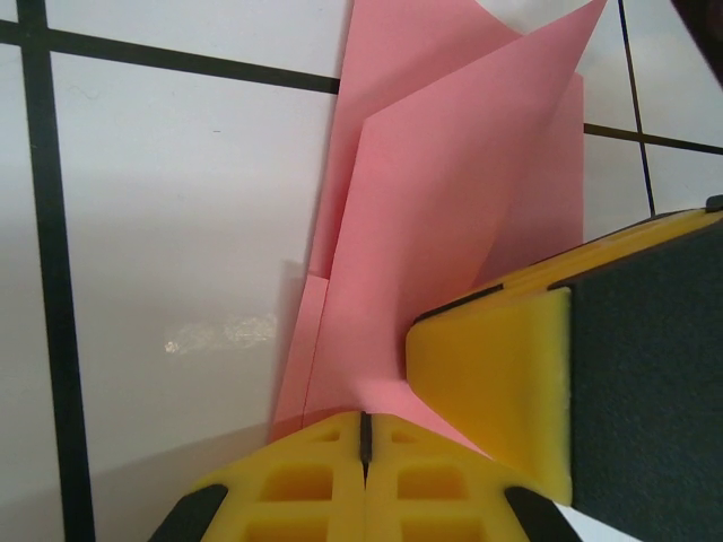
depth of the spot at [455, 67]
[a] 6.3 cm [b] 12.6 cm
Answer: b
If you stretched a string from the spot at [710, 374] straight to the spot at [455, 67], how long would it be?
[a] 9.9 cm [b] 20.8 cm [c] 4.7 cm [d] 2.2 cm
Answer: a
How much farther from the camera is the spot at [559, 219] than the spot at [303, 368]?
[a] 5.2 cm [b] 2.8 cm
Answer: a
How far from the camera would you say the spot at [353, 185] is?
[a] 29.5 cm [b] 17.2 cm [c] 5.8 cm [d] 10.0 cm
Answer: d
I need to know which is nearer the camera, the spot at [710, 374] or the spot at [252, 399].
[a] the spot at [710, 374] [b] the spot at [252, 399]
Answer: a
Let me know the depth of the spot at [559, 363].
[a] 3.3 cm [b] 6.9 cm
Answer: b
